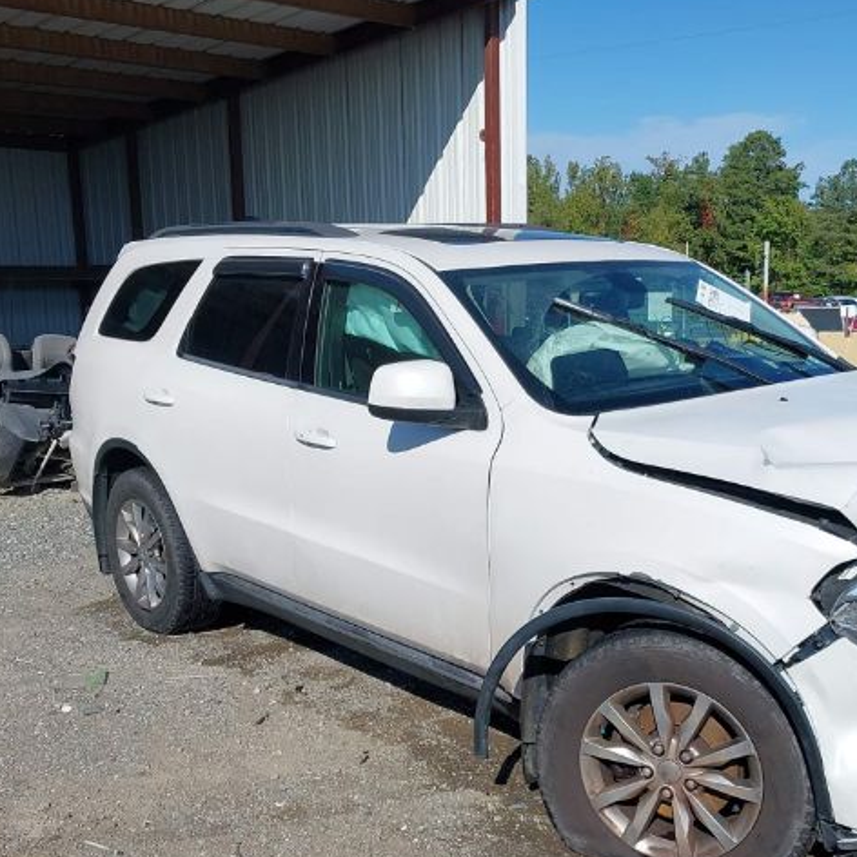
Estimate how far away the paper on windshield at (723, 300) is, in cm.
480.9
